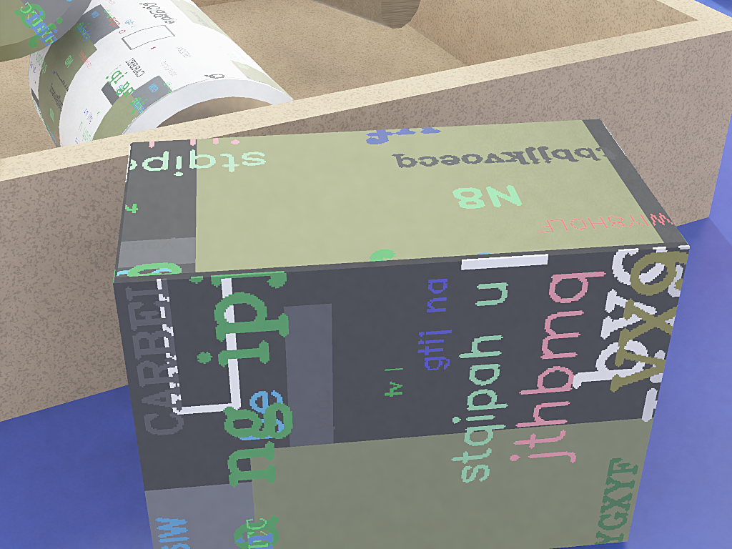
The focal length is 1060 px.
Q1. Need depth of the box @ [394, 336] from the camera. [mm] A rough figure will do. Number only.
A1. 221

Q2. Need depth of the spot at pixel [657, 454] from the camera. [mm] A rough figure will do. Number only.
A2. 294

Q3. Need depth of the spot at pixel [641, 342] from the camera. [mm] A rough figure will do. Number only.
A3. 230

